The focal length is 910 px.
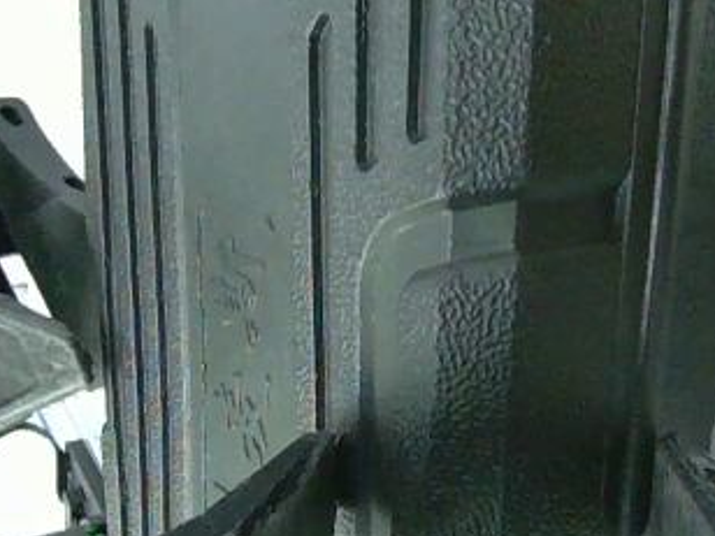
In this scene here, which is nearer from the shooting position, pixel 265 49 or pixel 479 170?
pixel 479 170

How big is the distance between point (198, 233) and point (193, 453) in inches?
2.05

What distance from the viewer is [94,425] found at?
593mm

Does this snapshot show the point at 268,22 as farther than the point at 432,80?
Yes

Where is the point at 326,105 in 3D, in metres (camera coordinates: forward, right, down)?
(0.142, -0.004, -0.024)

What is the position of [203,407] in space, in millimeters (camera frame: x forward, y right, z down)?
(201, -33, 30)

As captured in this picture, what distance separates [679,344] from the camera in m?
0.14

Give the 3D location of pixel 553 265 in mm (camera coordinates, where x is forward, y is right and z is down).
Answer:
(117, 26, 0)

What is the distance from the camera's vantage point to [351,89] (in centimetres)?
13.3

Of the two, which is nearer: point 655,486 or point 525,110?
point 525,110

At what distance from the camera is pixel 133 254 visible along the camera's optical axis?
22.8 cm

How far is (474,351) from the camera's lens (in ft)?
0.39

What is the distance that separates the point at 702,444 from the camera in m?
0.15

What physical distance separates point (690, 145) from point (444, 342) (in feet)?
0.16

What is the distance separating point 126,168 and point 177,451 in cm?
6.6

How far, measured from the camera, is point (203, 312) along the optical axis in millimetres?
194

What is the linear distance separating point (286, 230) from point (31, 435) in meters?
0.66

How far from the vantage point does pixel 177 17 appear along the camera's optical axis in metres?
0.19

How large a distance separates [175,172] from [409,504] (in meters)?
0.10

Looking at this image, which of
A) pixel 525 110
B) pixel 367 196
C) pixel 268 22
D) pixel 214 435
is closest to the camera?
pixel 525 110

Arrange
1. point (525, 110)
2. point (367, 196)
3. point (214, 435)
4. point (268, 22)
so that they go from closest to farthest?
point (525, 110) < point (367, 196) < point (268, 22) < point (214, 435)

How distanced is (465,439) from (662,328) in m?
0.04

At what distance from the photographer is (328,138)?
14.2 centimetres
